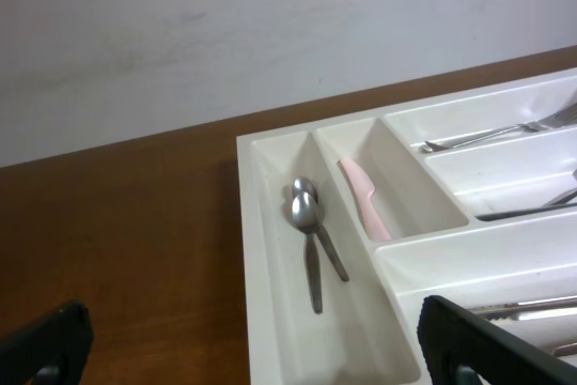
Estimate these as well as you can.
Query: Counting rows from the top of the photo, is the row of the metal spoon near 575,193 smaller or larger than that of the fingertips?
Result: smaller
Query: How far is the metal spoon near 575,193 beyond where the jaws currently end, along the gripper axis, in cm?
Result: 21.8
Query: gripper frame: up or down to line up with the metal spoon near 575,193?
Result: down
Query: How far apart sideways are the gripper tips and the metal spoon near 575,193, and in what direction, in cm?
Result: 29.6 right
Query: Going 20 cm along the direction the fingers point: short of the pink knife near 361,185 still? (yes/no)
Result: yes
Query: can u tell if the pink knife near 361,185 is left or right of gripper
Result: right
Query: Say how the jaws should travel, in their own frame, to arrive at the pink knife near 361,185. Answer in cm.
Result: 11.5 right / 9.0 down / 28.0 forward
